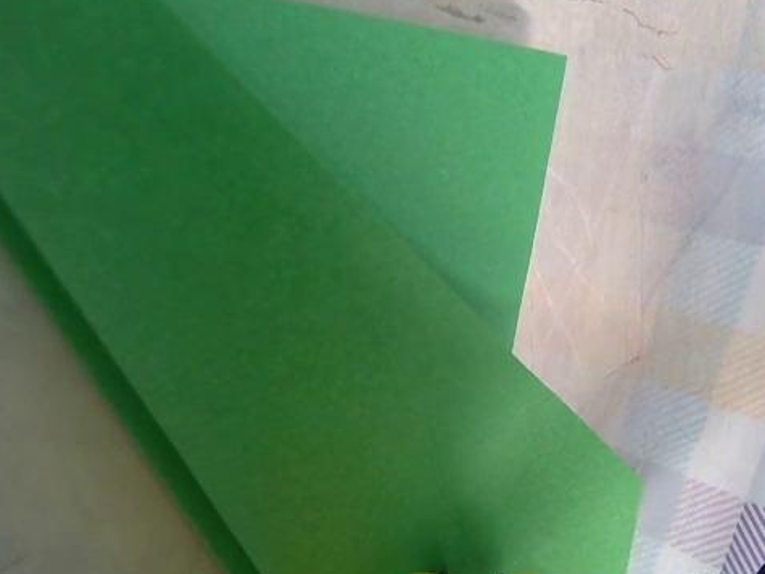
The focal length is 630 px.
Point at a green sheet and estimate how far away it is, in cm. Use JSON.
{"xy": [348, 429], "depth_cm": 8.3}
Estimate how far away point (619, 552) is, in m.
0.131
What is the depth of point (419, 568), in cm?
9.8
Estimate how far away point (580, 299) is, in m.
0.141
